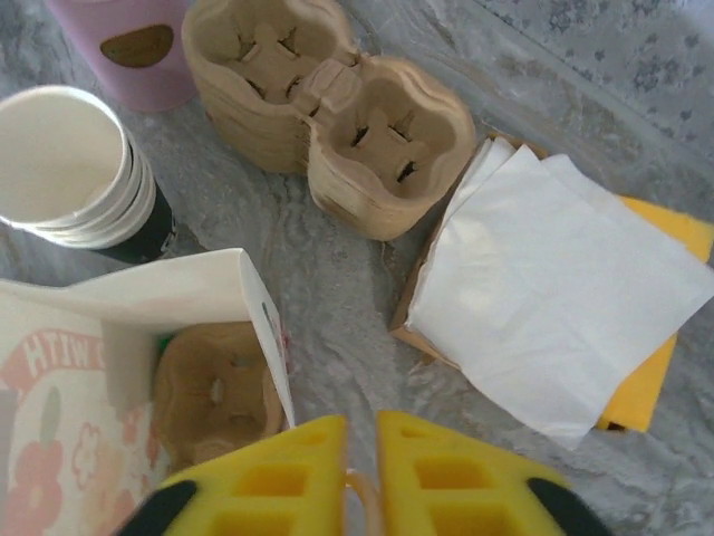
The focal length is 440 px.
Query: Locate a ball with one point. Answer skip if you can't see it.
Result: skip
Query: How far away does the surface at (x=333, y=134) sit from the point where this was shot (mm)?
Result: 313
